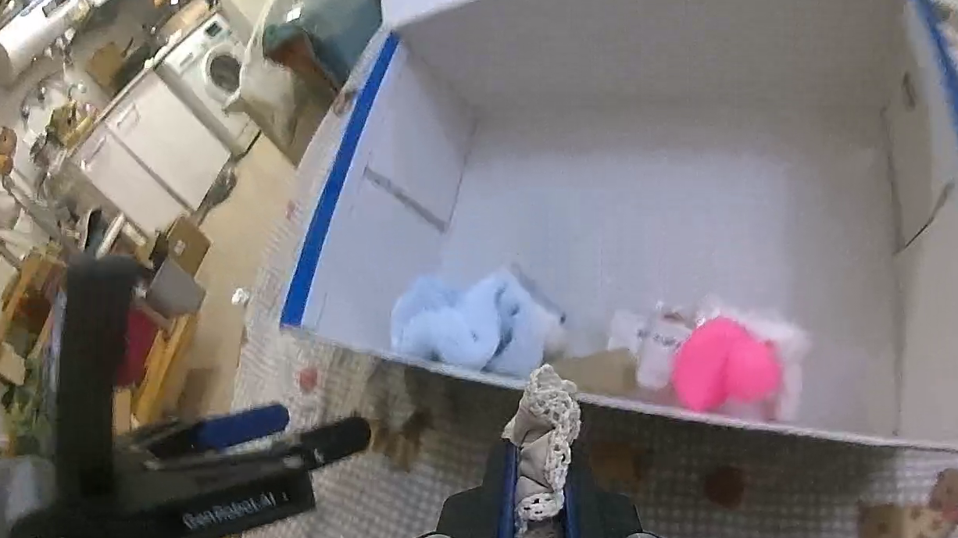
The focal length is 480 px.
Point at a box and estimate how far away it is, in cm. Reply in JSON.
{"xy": [744, 115], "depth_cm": 28.9}
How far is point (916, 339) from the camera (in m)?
0.191
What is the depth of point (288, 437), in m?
0.180
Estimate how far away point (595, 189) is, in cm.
32.5
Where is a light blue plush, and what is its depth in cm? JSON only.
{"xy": [492, 326], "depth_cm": 24.6}
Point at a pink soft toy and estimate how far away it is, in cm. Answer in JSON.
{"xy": [722, 361], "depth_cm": 21.8}
